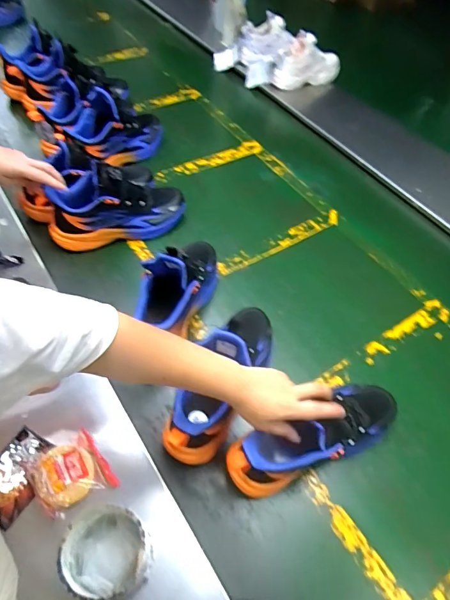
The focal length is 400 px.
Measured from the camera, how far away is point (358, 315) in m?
0.754

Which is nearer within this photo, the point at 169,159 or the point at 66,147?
the point at 66,147

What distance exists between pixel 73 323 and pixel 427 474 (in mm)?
555

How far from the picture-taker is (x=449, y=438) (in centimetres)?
62.2

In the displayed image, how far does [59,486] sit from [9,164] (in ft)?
1.679

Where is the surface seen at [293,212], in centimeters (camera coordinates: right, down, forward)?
(15.6, -20.0, 91.7)

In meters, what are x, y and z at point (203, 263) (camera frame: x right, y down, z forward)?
(-0.039, -0.066, 0.726)

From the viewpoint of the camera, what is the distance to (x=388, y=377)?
68.3 cm

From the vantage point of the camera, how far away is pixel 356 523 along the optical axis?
55.4 cm

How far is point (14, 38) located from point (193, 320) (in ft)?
4.777

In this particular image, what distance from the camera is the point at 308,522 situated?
55.0 centimetres

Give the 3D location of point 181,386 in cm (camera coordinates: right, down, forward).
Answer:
(-4.7, 9.3, 43.1)

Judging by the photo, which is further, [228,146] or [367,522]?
[228,146]

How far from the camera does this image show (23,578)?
0.486m

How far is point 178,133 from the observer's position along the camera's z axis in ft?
3.467

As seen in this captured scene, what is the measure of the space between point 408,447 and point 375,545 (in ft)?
0.495

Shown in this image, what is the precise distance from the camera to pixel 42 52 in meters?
1.076

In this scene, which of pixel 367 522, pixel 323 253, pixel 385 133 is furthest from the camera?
pixel 385 133

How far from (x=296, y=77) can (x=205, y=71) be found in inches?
12.10

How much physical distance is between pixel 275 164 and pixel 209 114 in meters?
0.286

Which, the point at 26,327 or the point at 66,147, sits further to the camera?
the point at 66,147

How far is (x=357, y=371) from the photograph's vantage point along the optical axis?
2.258 ft

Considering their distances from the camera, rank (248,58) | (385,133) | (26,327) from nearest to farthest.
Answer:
(26,327)
(385,133)
(248,58)
